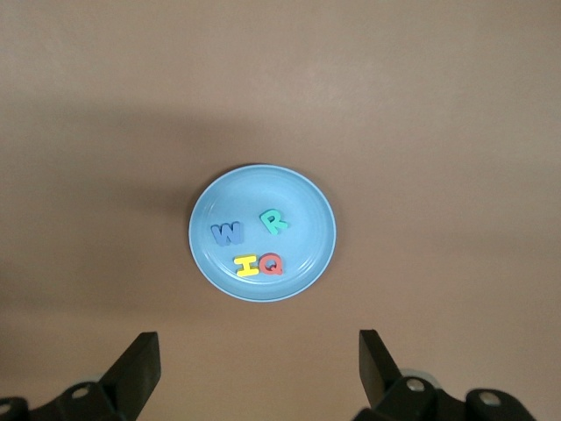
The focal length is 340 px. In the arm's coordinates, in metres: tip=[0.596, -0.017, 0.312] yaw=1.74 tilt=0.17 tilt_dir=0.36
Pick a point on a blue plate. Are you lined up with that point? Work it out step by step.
Blue plate: at (254, 188)
Where the gripper would land: (264, 193)
Offset right in the picture ≈ -0.013 m
Offset up in the picture ≈ 0.007 m
Picture right, in the arm's axes = (cos(yaw), sin(yaw)) = (cos(1.74), sin(1.74)) = (-0.168, 0.986)
Picture up, in the arm's axes = (-sin(yaw), cos(yaw)) = (-0.986, -0.168)
Move = offset right * picture right + offset up * picture up = -0.013 * (-0.168, 0.986) + 0.007 * (-0.986, -0.168) = (-0.005, -0.014) m
Target = tip + move = (0.596, -0.017) + (-0.005, -0.014) = (0.591, -0.031) m
Length of the move = sqrt((-0.005)^2 + (-0.014)^2) = 0.015 m
Lined up (within 0.02 m)? 0.015 < 0.02, so yes
